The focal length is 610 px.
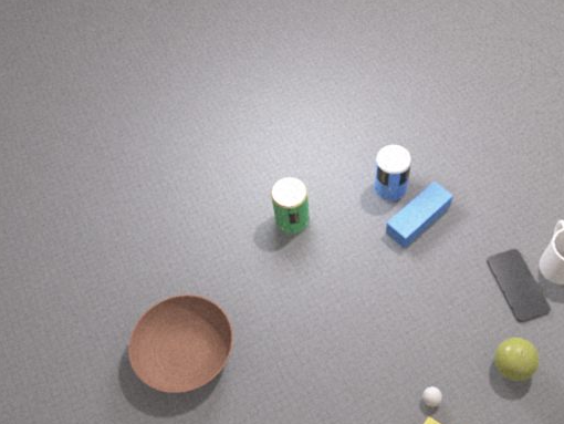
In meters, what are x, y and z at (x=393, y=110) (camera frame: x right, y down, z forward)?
(0.272, -0.249, 1.486)

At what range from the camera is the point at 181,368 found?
1175 millimetres

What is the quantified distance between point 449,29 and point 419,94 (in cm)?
25.0

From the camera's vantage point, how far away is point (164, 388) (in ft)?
3.700

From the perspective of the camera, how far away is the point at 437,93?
4.935ft

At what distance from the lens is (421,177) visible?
1.373 meters

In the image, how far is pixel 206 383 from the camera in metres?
1.109

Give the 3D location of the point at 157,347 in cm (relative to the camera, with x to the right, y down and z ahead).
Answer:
(-24.2, 26.4, 119.9)

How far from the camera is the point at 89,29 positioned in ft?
5.615

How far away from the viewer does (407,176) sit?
1.288m

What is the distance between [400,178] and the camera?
127.4cm

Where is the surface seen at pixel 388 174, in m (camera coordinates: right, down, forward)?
(0.223, -0.079, 1.262)

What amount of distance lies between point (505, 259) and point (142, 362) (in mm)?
760

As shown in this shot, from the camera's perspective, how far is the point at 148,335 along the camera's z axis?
1.199 meters
